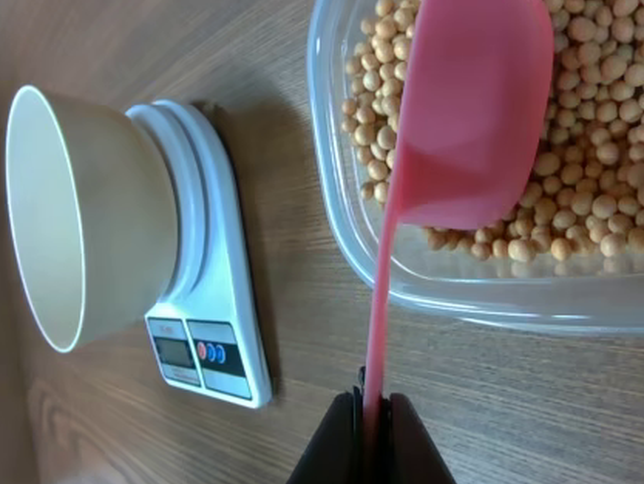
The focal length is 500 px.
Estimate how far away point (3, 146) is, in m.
0.82
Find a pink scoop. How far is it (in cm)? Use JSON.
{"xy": [479, 73], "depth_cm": 11.9}
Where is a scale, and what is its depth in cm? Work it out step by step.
Pixel: (201, 320)
Edges: (163, 101), (216, 398)
Size in the image = √((216 - 163)² + (398 - 101)²) = 302 px
Real size ≈ 21.4 cm
Distance = focal length × real size / size in the image = 500 × 21.4 / 302 = 35.4 cm
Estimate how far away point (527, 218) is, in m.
0.15
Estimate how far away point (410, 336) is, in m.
0.25
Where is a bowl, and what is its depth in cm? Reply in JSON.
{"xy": [91, 201], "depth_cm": 26.1}
